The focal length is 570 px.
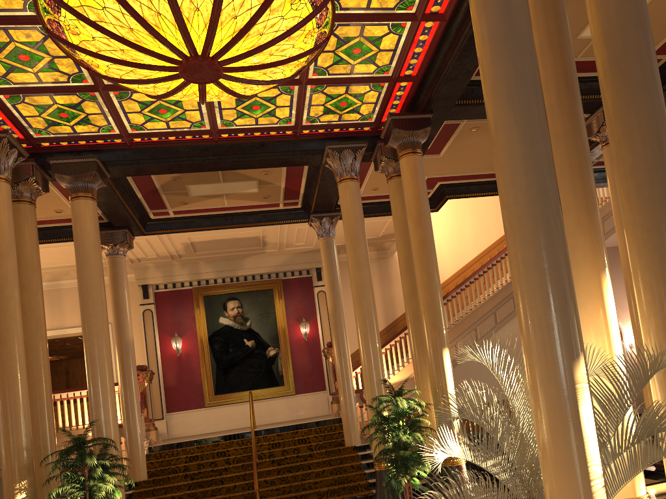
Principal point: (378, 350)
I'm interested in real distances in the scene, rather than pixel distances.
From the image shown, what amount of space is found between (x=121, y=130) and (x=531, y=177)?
22.5 ft

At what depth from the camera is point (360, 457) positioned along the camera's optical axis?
1137 centimetres

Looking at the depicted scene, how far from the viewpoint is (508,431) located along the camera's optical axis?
373 cm

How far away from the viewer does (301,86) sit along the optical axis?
7.55 metres

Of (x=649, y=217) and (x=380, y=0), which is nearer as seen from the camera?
(x=649, y=217)

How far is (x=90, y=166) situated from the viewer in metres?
8.09

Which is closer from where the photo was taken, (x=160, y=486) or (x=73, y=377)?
(x=160, y=486)

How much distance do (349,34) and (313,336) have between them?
1069 cm

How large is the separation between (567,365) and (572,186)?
1.76 m

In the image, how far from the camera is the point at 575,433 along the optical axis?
10.4 feet

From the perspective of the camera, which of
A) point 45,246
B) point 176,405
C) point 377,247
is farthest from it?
point 377,247

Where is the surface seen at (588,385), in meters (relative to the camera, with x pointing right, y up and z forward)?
(1.22, -0.20, 3.26)

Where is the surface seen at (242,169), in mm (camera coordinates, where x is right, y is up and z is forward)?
(-2247, 2967, 9264)

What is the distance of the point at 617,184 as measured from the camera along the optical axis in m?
3.65

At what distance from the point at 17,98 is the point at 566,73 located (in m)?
6.54

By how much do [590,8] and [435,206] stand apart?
9414mm

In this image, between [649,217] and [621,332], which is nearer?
[649,217]

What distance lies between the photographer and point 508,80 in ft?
10.9

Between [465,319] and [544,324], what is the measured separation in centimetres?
1072

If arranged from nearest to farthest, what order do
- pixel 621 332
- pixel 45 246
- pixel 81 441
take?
pixel 81 441 < pixel 45 246 < pixel 621 332

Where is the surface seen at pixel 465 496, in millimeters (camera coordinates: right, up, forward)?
(572, -934, 3601)

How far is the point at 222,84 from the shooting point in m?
6.35

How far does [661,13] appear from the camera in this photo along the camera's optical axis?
23.6ft
